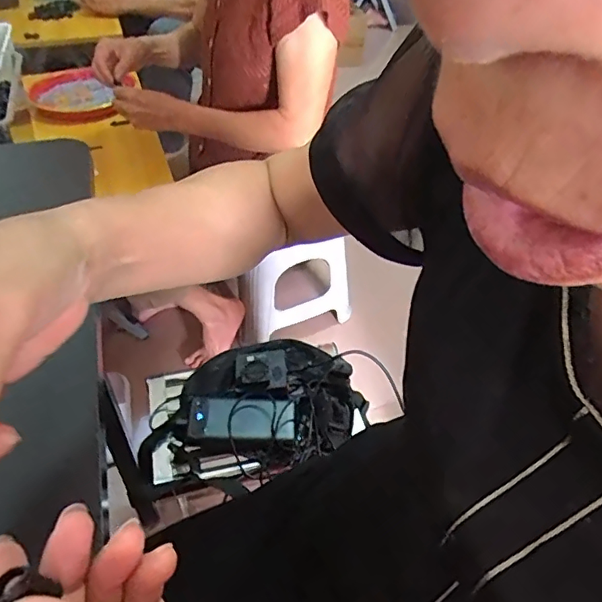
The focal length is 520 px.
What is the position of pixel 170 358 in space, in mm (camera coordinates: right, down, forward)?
(-292, 128, 1176)

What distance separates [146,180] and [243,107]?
333mm

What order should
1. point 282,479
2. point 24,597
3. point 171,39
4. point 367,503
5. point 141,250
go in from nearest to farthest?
point 24,597
point 141,250
point 367,503
point 282,479
point 171,39

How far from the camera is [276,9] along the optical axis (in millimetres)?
751

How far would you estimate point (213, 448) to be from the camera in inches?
28.87

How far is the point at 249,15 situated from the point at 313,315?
25.87 inches

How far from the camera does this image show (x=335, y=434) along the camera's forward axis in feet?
2.401

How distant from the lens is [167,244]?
304mm

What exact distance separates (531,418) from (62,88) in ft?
3.816

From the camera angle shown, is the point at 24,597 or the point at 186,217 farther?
the point at 186,217

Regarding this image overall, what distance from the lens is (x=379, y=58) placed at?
2.614m

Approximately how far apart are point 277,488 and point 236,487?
8.74 inches

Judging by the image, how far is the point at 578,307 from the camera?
0.195 m

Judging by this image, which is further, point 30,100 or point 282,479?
point 30,100

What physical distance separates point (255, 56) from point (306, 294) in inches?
21.45

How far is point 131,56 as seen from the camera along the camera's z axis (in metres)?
0.911

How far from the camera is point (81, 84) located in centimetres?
112.5

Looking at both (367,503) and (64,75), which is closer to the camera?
(367,503)

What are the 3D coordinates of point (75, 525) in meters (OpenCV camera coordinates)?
(-0.080, 0.079, 0.185)

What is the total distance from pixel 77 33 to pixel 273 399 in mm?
1143

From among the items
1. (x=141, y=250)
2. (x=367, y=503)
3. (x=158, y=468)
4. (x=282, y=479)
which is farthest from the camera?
(x=158, y=468)

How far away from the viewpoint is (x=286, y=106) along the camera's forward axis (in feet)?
2.765

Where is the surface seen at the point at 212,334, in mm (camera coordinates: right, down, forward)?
(-196, 75, 1156)
